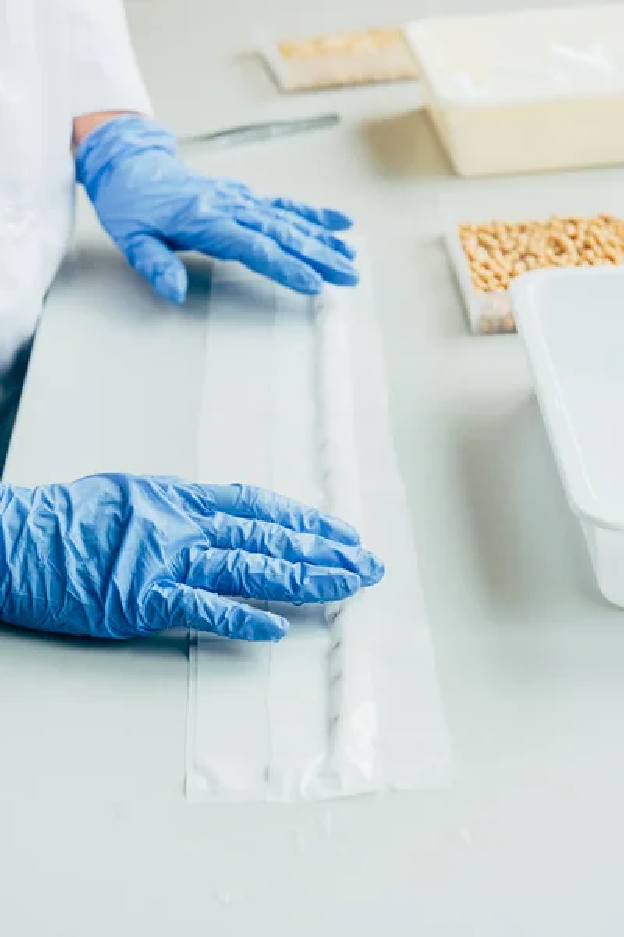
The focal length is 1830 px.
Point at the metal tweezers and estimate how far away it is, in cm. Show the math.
Position in the image: (262, 131)
Endpoints: (181, 142), (339, 119)
Apparent size = sqrt((339 - 181)^2 + (142 - 119)^2) = 160 px
Real size: about 13.7 cm
Depth = focal length * real size / apparent size = 1830 * 13.7 / 160 = 156.7 cm
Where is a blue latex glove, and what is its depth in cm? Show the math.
Position in the image: (202, 216)
Endpoints: (77, 166), (354, 275)
Apparent size = sqrt((354 - 77)^2 + (275 - 166)^2) = 298 px
Real size: about 21.7 cm
Depth = focal length * real size / apparent size = 1830 * 21.7 / 298 = 133.3 cm
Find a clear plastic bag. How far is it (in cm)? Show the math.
Position in the image: (328, 653)
Endpoints: (295, 297), (328, 794)
Apparent size = sqrt((328 - 295)^2 + (794 - 297)^2) = 498 px
Real size: about 28.8 cm
Depth = focal length * real size / apparent size = 1830 * 28.8 / 498 = 105.8 cm
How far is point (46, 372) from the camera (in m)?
1.239
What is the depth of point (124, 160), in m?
1.363
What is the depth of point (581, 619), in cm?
106.5
